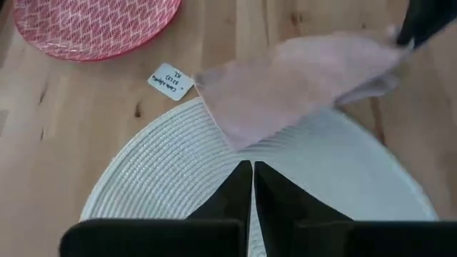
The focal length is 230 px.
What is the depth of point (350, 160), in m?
0.252
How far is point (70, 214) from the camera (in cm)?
22.7
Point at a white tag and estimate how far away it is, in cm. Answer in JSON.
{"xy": [168, 79], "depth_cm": 27.7}
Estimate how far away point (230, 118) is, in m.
0.264
